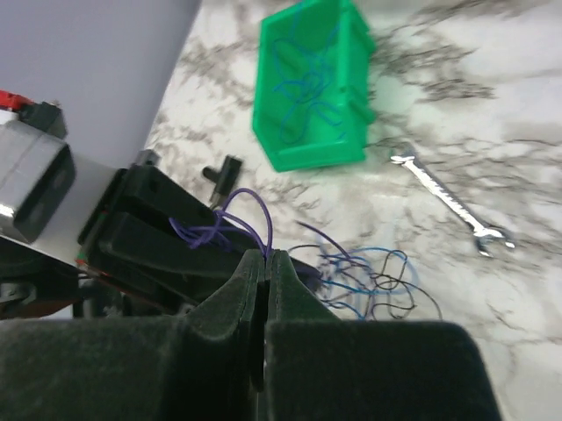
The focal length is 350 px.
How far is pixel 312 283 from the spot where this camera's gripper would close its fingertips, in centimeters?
7.5

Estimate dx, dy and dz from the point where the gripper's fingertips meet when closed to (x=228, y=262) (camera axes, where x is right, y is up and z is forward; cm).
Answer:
(-2.6, -1.0, 5.2)

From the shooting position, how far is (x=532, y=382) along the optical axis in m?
0.276

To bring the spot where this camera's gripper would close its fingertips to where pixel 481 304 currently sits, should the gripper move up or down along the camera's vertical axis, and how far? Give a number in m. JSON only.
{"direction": "down", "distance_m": 0.063}

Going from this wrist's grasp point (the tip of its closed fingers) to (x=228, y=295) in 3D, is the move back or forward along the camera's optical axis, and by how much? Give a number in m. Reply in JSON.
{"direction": "back", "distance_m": 0.056}

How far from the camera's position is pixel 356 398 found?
2.9cm

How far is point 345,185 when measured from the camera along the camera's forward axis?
40.5 centimetres

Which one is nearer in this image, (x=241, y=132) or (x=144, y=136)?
(x=241, y=132)

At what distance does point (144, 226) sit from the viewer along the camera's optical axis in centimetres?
18.2

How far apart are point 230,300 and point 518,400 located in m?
0.311

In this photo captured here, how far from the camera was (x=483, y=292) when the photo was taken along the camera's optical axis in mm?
306

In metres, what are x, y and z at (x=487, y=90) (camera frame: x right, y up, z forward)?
(0.198, 0.118, 0.330)

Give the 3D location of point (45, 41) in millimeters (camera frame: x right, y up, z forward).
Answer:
(-390, 280, 557)

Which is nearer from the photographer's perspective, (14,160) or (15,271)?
(14,160)

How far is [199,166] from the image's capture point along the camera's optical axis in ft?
1.868

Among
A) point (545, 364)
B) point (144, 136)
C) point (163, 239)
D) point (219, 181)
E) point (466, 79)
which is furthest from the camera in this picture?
point (144, 136)

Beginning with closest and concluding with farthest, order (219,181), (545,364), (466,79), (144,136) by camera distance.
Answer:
(545,364)
(466,79)
(219,181)
(144,136)

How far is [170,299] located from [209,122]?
0.407m

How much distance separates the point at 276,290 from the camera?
3.75 inches

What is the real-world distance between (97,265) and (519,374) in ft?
1.073

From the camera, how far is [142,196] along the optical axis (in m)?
0.182

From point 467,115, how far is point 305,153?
0.169 m

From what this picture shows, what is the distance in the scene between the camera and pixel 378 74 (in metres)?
0.402

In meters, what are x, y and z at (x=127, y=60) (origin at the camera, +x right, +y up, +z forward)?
(-0.297, 0.290, 0.652)

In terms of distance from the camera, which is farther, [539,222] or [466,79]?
[466,79]

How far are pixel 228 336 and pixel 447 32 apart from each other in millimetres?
415

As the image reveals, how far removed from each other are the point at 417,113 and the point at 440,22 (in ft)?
0.336
